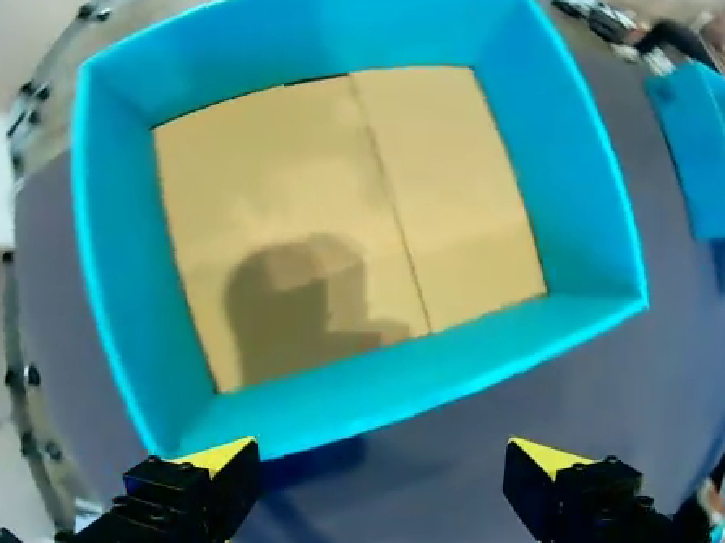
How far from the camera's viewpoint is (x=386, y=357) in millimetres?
280

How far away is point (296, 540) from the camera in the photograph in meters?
0.292

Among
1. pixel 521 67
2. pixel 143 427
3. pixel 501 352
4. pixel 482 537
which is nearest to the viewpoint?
pixel 143 427

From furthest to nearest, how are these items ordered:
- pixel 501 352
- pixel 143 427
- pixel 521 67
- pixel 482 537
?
1. pixel 482 537
2. pixel 521 67
3. pixel 501 352
4. pixel 143 427

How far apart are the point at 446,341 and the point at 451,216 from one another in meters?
0.126

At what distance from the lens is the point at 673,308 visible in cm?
38.8

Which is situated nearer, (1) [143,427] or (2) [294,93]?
(1) [143,427]

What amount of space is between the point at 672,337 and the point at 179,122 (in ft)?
2.441

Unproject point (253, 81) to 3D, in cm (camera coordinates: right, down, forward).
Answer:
(-10.6, -18.6, 28.4)

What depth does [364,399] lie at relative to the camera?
20.0cm

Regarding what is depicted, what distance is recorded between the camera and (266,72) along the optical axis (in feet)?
0.903

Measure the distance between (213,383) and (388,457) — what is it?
0.623ft

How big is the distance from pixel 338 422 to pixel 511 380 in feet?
0.788

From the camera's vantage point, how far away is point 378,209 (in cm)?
32.0

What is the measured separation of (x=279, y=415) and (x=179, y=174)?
0.798 ft

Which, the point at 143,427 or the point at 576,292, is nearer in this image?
the point at 143,427

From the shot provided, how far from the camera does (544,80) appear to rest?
246 millimetres

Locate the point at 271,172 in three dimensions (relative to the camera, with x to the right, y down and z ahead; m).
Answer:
(-0.085, -0.094, 0.305)

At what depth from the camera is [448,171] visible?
0.332 meters

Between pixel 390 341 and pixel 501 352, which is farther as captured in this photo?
pixel 390 341

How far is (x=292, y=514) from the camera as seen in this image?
29.4 cm

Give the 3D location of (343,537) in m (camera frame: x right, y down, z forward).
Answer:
(-0.027, 0.295, 0.300)

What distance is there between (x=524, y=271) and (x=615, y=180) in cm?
15.2
